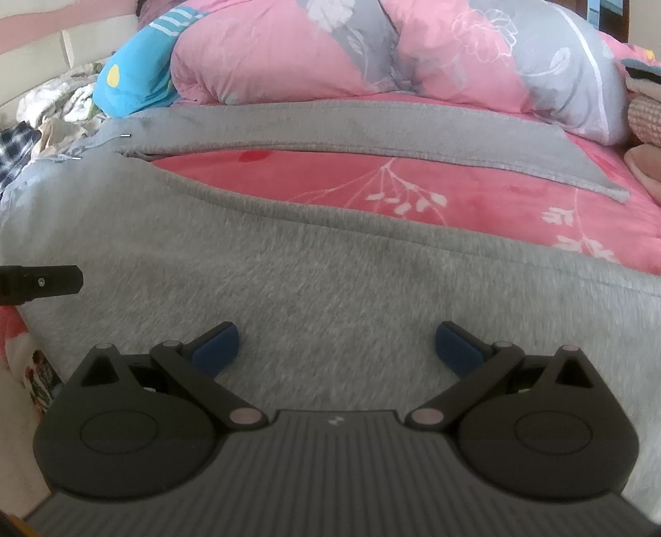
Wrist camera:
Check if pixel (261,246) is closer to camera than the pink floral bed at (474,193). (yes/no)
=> Yes.
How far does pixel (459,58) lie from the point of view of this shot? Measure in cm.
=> Somewhere near 39.0 cm.
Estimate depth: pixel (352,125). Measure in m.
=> 0.377 m.
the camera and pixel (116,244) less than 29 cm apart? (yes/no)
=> Yes.
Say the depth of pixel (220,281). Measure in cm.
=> Depth: 17.1 cm.
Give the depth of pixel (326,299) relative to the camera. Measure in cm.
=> The camera is 15.8 cm from pixel (326,299).
